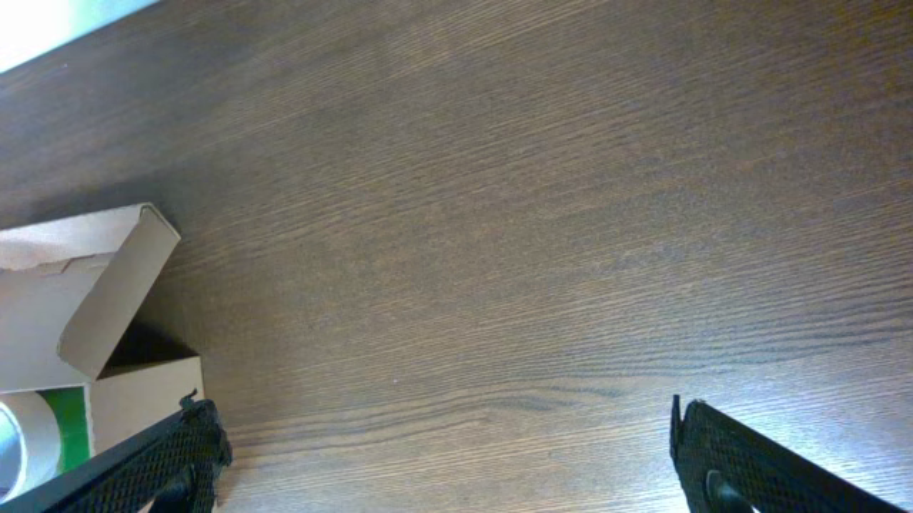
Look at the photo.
<question>Right or left: which way to slide the gripper toward the pale tape roll?
Options: left | right</question>
<answer>left</answer>
<question>Along the gripper's pointing direction, would the pale tape roll lie beyond a 100 millimetres advance?
Options: No | Yes</question>
<answer>Yes</answer>
